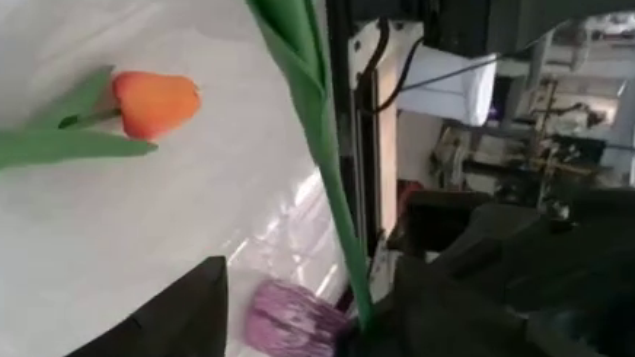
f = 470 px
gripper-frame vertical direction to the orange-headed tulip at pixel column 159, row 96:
up
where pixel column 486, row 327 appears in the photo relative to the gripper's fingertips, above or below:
below
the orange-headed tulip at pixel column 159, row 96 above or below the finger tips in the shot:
above
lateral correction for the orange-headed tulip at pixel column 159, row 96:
left
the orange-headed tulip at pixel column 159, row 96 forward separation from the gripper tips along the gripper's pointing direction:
140 millimetres
